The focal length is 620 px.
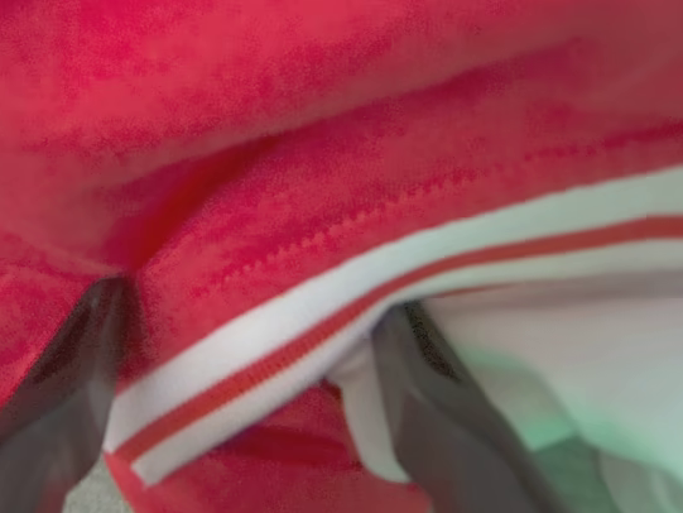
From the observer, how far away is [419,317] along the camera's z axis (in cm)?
9.6

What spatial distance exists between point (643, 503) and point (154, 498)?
0.267 ft

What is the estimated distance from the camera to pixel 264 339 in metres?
0.094

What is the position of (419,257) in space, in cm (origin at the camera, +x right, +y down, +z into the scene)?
(1.1, 0.0, 9.3)

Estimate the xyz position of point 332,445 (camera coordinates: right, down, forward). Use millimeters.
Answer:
(-2, 32, 105)

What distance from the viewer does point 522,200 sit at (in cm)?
9.0

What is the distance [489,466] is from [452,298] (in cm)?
3.2

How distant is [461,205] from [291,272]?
26 mm

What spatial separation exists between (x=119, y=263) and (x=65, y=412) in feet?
0.100

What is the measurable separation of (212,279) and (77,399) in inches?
1.09

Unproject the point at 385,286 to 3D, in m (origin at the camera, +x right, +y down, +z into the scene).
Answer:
(0.006, 0.004, 0.095)

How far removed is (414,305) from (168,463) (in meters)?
0.049

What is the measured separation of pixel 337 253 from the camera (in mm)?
92

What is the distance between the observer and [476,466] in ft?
0.245

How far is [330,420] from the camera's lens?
104mm

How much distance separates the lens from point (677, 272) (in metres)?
0.094

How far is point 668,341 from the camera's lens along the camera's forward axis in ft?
0.305

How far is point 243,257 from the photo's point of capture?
0.305ft
